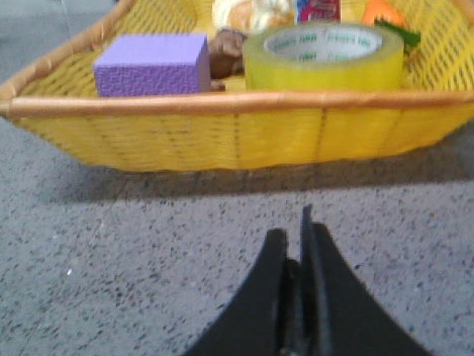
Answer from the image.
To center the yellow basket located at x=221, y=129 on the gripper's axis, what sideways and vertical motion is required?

The gripper should go 40 mm to the left and 24 mm down.

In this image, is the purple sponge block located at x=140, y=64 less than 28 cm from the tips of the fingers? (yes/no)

Yes.

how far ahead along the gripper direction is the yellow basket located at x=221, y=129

That'd be 152 mm.

